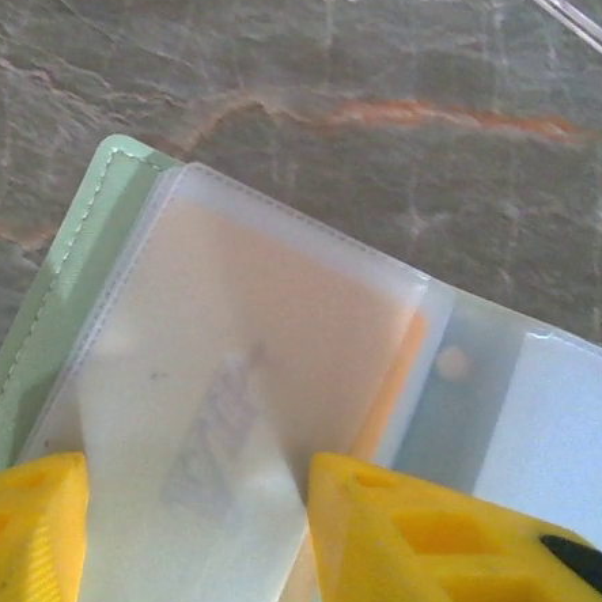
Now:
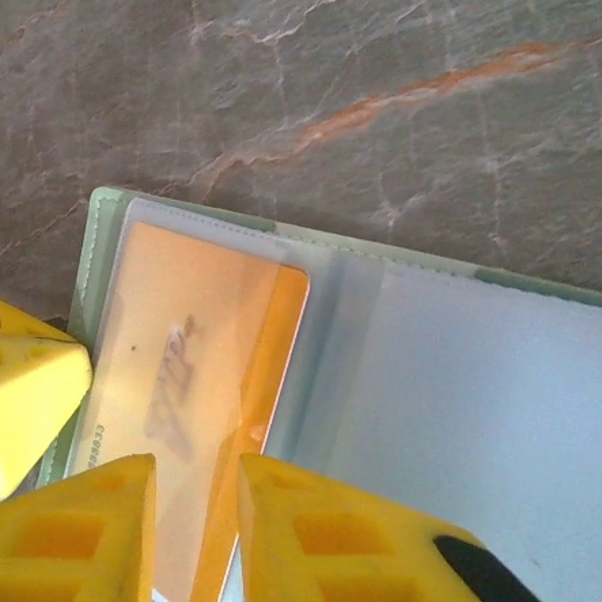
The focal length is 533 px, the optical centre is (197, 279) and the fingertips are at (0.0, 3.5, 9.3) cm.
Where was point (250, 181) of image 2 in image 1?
[268, 133]
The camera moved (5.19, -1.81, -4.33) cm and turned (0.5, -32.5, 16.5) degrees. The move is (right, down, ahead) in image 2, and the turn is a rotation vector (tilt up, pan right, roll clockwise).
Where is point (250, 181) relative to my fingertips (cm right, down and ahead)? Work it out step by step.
Same point in image 1: (268, 133)
Lens distortion: small
Corrected for the turn = (268, 133) rotated by (-0.5, 32.5, -16.5) degrees = (574, 32)
Parallax in x = 574 − 250 = 324 px
Pixels from centre = 574 − 197 = 377 px
Depth = (focal length × move right − pixels from centre × move ahead) / parallax = (533 × 5.19 − 377 × (-4.33)) / 324 = (2766.27 − (-1632.41)) / 324 = 4398.68 / 324 = 13.6 cm
Right of the camera = (x − centre x) × depth / focal length = (250 − 197) × 13.6 / 533 = 1.4 cm
Down from the camera = (y − centre y) × depth / focal length = (181 − 279) × 13.6 / 533 = -2.5 cm
Offset = (right, down, depth) − fingertips = (1.4, -2.5, 13.6) − (0.0, 3.5, 9.3) = (1.4, -6.0, 4.3) cm
Between the fingers? no
